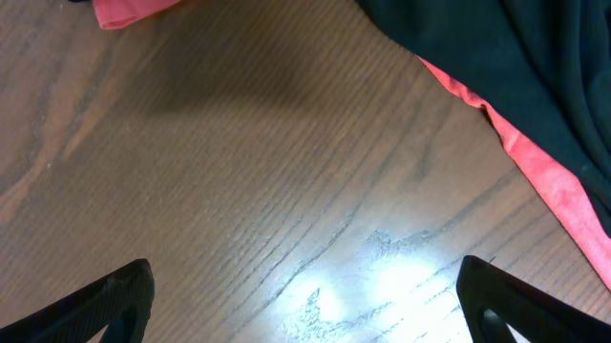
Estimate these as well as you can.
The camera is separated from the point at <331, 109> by 19.6 cm.
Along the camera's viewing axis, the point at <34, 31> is 18.9 cm out.
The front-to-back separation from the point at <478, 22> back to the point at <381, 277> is 2.8 cm.
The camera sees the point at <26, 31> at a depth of 18.9 cm.
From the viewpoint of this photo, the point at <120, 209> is 20.2 cm away.
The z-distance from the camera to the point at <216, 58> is 19.2 cm.
